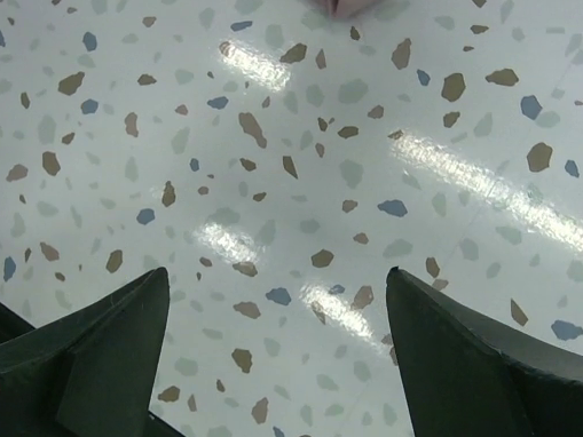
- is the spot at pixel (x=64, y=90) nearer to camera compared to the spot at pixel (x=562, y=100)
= no
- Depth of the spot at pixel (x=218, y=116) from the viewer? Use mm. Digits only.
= 334
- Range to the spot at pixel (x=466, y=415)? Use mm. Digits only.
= 86
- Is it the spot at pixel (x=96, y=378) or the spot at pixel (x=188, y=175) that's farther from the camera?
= spot at pixel (x=188, y=175)
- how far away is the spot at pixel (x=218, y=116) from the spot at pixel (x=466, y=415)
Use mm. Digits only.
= 286
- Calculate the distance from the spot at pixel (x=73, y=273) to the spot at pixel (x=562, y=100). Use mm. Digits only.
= 378
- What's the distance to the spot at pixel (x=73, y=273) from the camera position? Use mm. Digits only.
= 363
